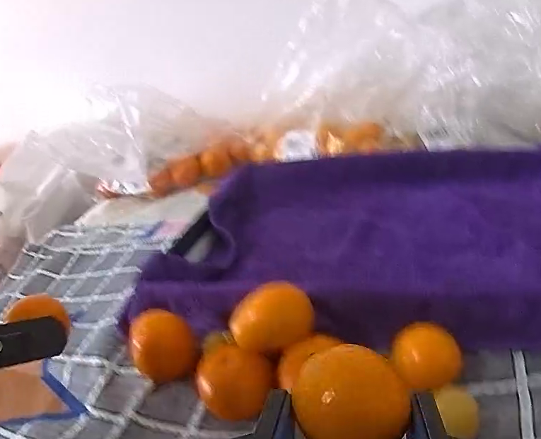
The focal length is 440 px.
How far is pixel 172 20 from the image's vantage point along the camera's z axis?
1.925ft

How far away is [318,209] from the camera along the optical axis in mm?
389

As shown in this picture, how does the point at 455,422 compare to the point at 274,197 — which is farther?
the point at 274,197

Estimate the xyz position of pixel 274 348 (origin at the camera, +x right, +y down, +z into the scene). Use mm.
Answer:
(1, 62, 207)

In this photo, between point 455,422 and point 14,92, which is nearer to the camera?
point 455,422

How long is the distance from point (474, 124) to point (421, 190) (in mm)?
94

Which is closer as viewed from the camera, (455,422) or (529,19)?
(455,422)

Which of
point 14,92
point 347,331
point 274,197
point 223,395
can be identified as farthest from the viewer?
point 14,92

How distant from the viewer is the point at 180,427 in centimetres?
21.1

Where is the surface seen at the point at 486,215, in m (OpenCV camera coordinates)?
(0.166, -0.007, 0.309)

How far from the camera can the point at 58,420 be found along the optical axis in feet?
0.772

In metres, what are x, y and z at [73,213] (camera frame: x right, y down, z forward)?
(-0.329, -0.020, 0.676)

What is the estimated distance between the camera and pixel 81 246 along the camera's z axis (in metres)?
0.468

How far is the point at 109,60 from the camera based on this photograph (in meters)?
0.655

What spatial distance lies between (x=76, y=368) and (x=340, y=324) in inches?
7.57

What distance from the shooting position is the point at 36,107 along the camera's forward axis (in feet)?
2.478

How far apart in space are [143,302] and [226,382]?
10.4 cm

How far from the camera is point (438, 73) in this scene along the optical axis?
0.406 metres

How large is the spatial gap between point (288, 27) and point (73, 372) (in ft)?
1.532

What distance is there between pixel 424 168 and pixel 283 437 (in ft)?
1.075

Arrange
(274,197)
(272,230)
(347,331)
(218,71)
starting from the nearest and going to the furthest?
(347,331) → (272,230) → (274,197) → (218,71)

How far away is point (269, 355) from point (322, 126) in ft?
1.053

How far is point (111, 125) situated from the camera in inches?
18.04
